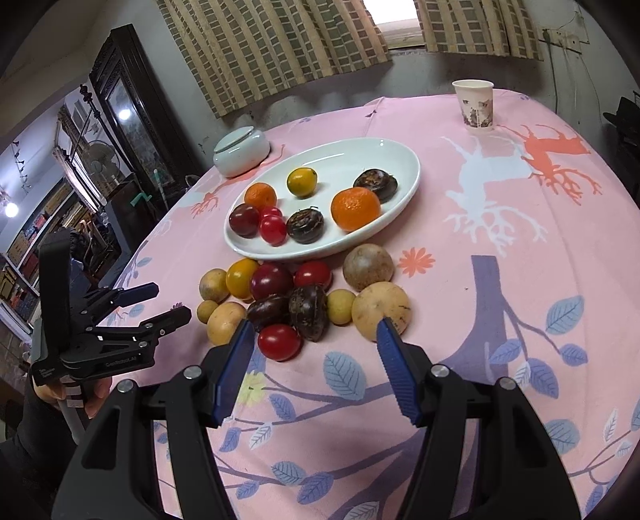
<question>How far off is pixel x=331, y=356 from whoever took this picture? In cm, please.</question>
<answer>17.5 centimetres</answer>
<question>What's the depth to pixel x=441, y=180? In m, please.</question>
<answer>0.257 metres</answer>
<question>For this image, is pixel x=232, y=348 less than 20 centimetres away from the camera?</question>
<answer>yes</answer>
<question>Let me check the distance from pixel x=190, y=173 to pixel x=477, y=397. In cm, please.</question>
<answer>166.9 centimetres</answer>
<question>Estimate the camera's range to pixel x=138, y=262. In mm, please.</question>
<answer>416 millimetres</answer>
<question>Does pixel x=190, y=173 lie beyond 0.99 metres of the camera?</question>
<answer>yes</answer>
